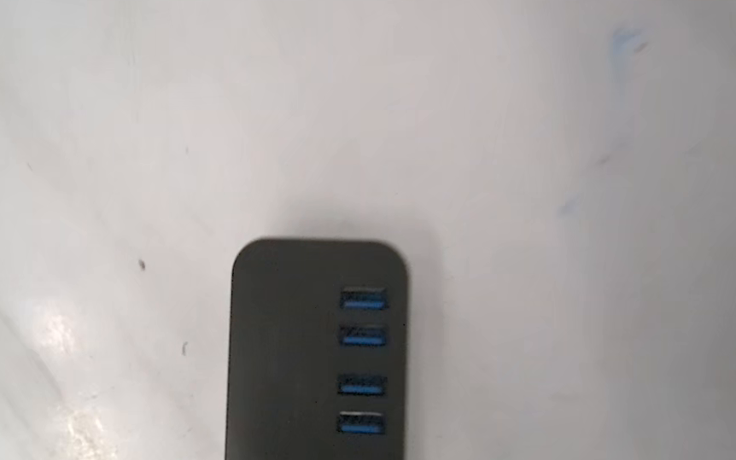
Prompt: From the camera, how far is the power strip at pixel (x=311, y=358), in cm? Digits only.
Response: 15.0

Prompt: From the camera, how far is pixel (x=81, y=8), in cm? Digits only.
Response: 18.3

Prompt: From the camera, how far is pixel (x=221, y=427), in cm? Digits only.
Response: 16.4

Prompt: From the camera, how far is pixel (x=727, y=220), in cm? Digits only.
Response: 18.8

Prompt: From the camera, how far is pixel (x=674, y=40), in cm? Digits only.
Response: 19.6

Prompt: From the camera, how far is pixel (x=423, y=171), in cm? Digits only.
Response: 18.2

